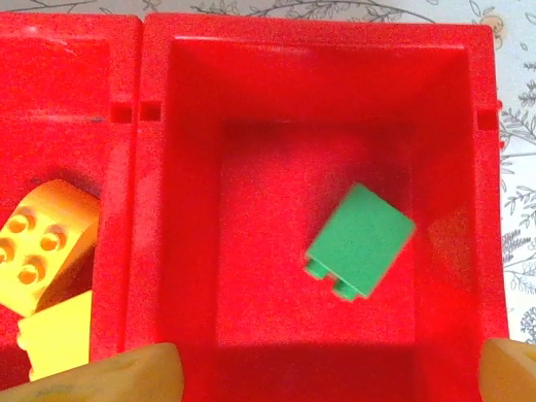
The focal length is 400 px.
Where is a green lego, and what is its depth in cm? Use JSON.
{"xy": [360, 239], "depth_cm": 17.1}
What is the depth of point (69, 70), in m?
0.152
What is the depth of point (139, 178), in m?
0.126
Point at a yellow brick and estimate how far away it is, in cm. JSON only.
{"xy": [42, 244], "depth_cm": 17.6}
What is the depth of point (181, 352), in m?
0.142
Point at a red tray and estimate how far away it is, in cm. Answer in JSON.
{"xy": [266, 114], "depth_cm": 19.7}
